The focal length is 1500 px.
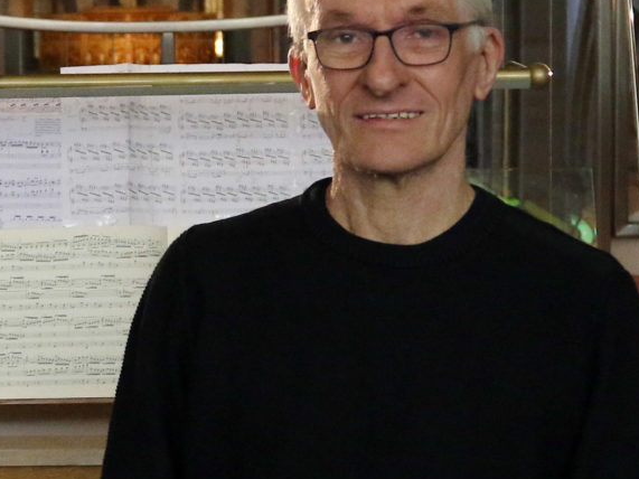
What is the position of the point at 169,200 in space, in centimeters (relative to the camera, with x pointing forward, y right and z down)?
(236, -24, -6)

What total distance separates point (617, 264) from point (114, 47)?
11.6 m

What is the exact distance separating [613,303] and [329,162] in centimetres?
93

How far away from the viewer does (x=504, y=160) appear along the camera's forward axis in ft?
30.6

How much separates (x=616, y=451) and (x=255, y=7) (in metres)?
13.0

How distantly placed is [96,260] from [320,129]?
1.42 feet

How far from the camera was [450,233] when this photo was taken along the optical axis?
154 cm

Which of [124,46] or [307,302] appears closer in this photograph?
[307,302]

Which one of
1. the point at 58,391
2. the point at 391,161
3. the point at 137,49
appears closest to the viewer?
the point at 391,161

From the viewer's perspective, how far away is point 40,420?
89.3 inches

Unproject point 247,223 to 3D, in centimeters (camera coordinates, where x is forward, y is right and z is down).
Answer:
(159, -8, -2)

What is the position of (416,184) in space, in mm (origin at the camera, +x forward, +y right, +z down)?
(1527, 97, -56)

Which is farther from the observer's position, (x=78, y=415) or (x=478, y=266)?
(x=78, y=415)

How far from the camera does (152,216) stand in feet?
7.73

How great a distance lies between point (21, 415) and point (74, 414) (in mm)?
81

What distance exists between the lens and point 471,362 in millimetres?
1503

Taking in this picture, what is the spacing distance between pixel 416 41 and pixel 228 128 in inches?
36.8

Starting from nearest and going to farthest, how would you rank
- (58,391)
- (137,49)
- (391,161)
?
1. (391,161)
2. (58,391)
3. (137,49)

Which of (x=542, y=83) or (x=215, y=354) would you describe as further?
(x=542, y=83)

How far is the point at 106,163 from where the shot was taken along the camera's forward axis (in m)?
2.35

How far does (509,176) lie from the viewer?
421 cm

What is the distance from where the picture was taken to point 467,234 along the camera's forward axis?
155cm

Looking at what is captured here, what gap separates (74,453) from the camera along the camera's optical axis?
7.24 ft
